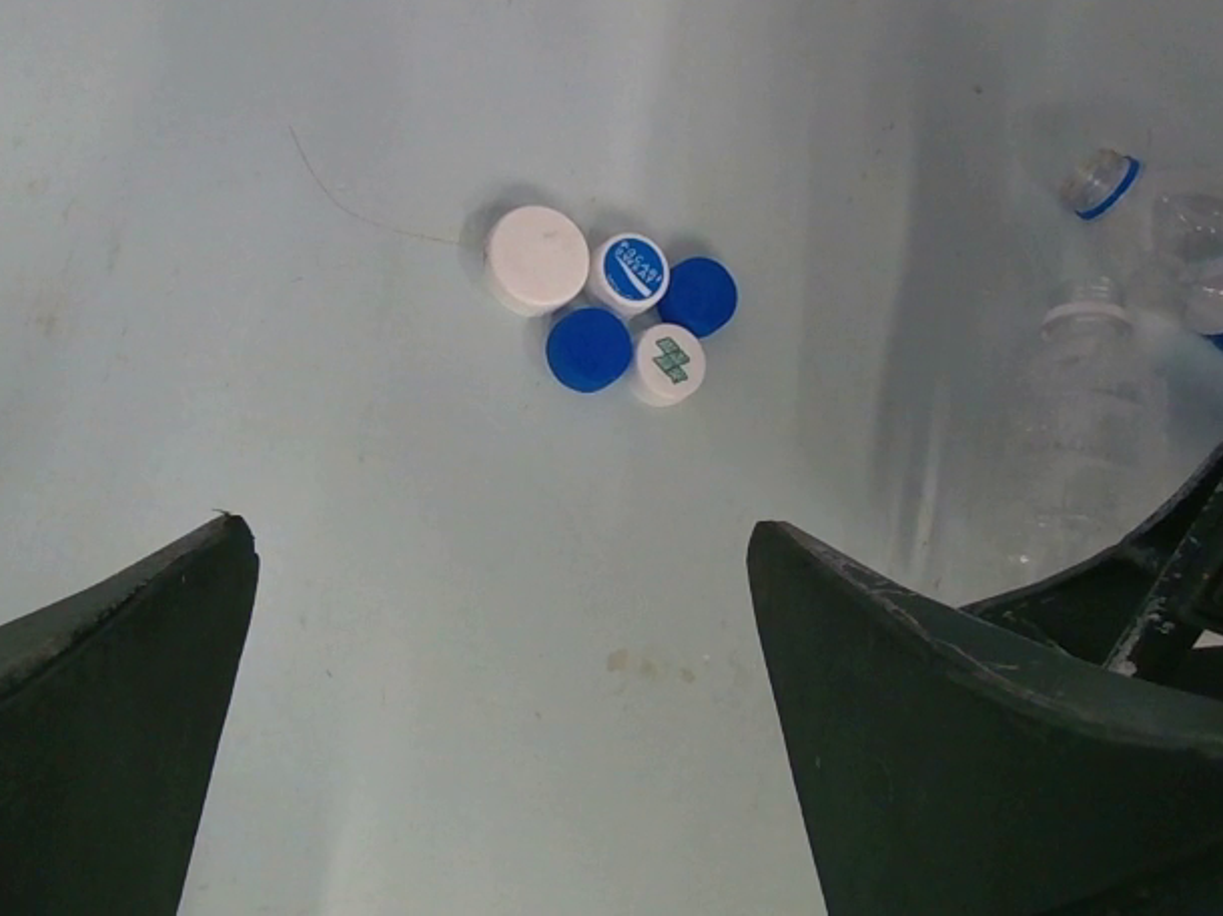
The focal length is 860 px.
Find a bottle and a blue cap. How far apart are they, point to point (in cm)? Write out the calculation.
Bottle: at (1199, 235), depth ≈ 37.7 cm
Blue cap: at (586, 335), depth ≈ 31.9 cm
Difference across the image ≈ 28.2 cm
Depth difference = 37.7 - 31.9 = 5.8 cm
Straight-line distance = √(difference across the image² + depth difference²) = √(28.2² + 5.8²) = 28.8 cm
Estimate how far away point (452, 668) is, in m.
0.30
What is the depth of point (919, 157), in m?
0.39
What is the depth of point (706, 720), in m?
0.32
